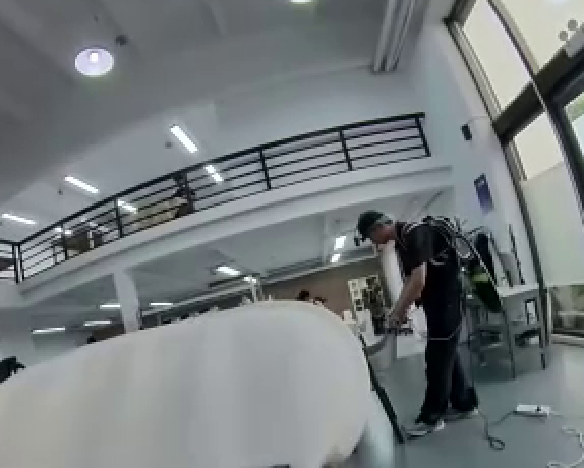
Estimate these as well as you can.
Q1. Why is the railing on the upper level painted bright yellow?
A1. It isn't yellow; the railing is black.

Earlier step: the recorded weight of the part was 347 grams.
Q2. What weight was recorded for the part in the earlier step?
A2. The recorded weight of the part was 347 grams.

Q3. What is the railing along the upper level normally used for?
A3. It keeps people from falling off the edge of the raised floor.

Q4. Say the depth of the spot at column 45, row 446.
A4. approximately 0.13 m

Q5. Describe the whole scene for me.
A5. A person in dark clothes and a cap stands in a large indoor space, wearing gear on their back and looking down at something in front of them. A big, smooth, pale rounded shape fills the lower left, and an upper level with a railing runs across behind. There are tall windows on the right and lights on the ceilings.

